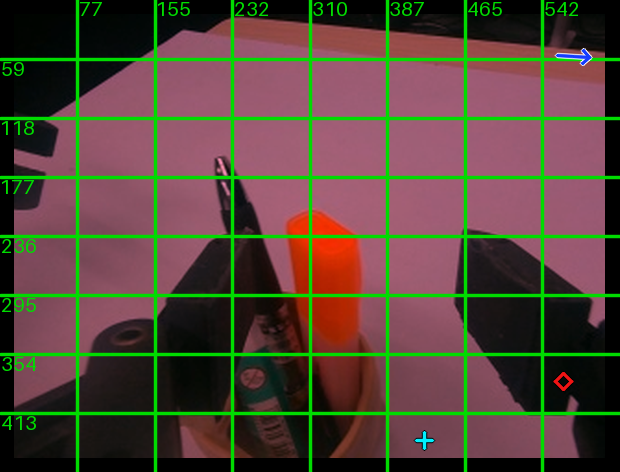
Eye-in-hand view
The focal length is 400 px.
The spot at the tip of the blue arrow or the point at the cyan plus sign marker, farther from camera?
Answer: The spot at the tip of the blue arrow.
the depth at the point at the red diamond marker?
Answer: 2.8 inches.
